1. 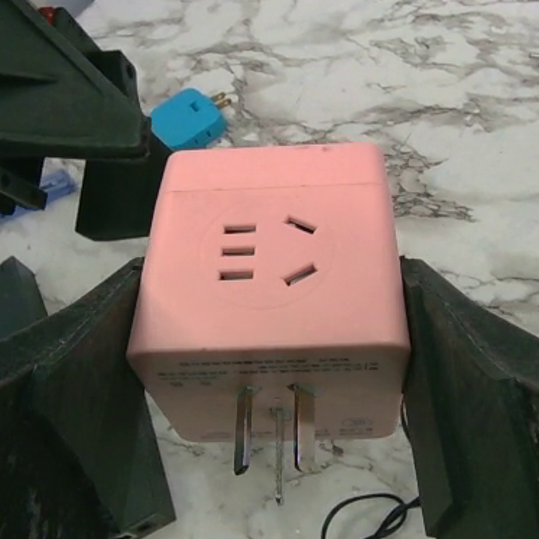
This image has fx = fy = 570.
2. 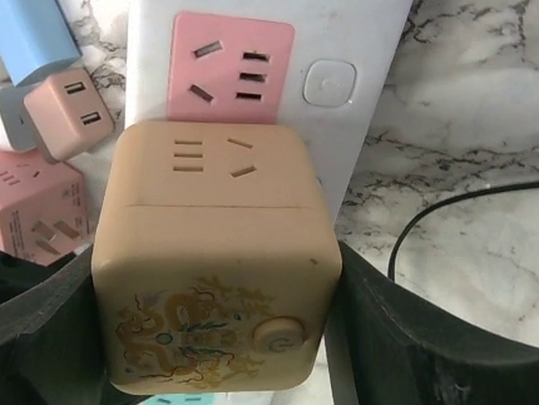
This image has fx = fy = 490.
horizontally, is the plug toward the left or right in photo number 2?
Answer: left
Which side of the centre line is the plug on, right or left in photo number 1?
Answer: left
